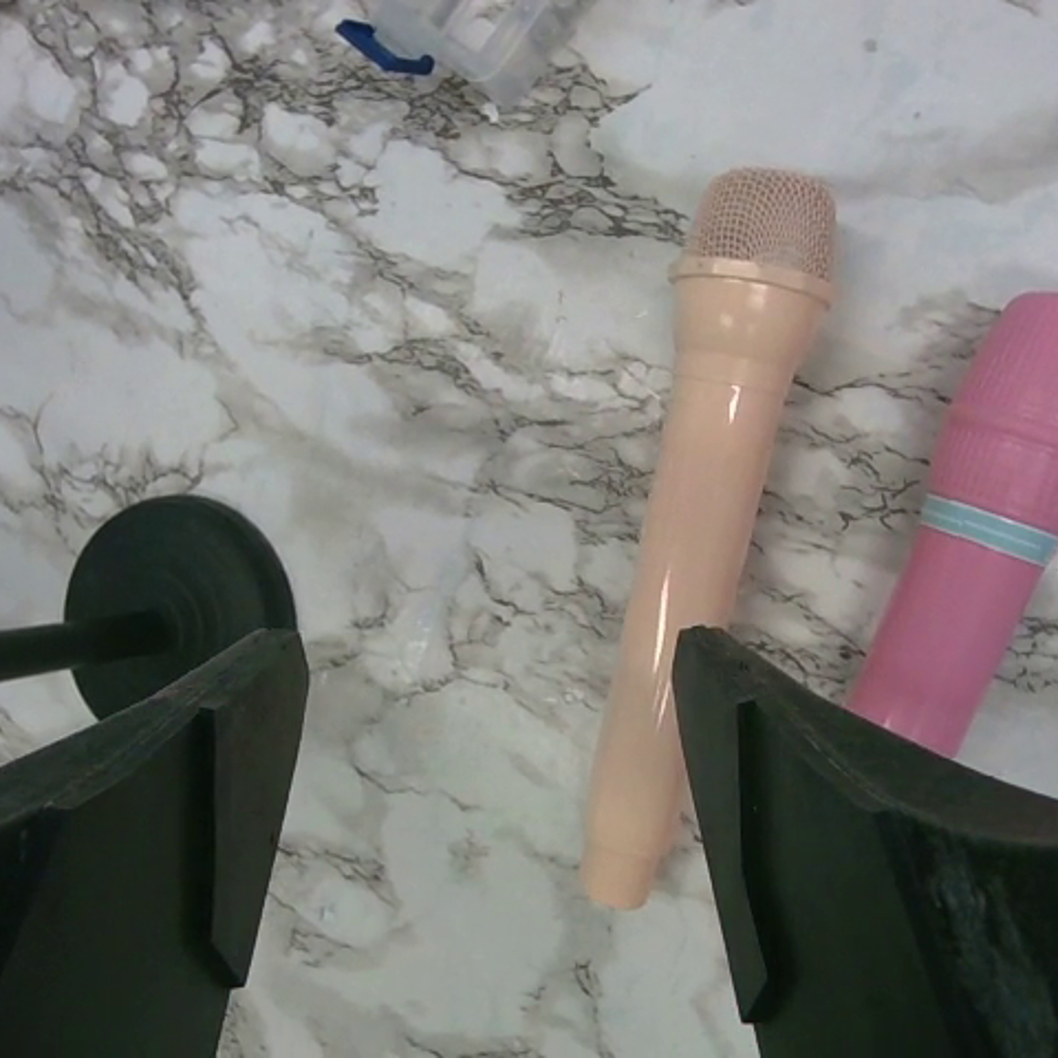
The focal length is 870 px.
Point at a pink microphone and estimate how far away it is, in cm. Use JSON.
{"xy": [1015, 530], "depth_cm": 22.8}
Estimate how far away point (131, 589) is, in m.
0.353
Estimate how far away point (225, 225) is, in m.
0.356
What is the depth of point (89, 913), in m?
0.075
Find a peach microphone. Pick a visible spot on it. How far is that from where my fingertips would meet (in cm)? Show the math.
Where the fingertips would meet: pixel (488, 648), depth ~ 14.9 cm
Peach microphone: pixel (706, 508), depth ~ 25.5 cm
Forward = object depth - fingertip depth = 25.5 - 14.9 = 10.6 cm
Right of the fingertips ~ 6.0 cm
Down from the fingertips ~ -2.7 cm
Total distance = sqrt(forward**2 + right**2 + down**2) = sqrt(10.6**2 + 6.0**2 + (-2.7)**2) = 12.5 cm
